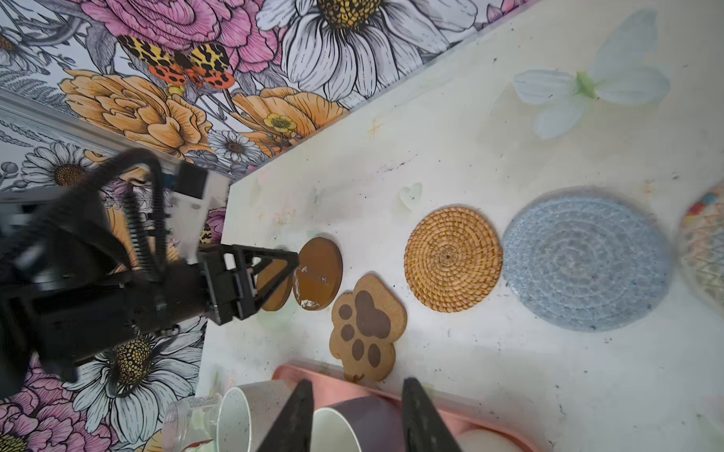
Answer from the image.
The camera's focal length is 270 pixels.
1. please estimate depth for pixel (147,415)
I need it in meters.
0.59
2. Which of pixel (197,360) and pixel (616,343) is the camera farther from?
pixel (197,360)
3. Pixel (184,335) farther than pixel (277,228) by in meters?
0.13
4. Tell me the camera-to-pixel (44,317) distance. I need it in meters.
0.18
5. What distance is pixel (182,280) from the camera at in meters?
0.24
